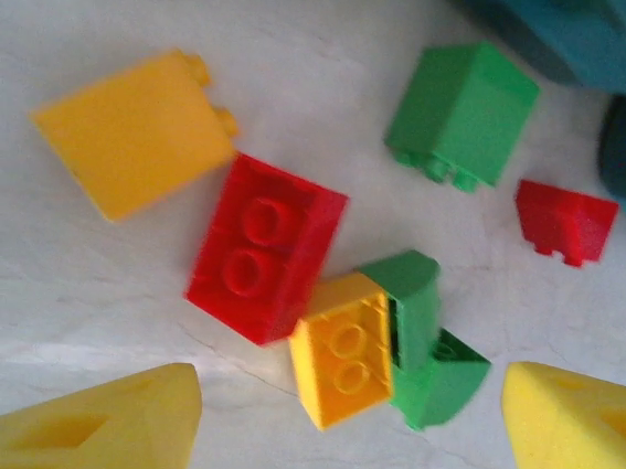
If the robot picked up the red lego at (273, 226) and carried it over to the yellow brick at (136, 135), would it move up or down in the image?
Up

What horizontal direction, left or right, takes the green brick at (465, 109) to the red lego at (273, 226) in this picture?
Left

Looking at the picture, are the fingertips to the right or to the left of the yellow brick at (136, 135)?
Right

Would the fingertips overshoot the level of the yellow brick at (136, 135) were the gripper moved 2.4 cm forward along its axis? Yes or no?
No

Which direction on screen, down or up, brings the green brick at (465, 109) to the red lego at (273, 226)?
Down

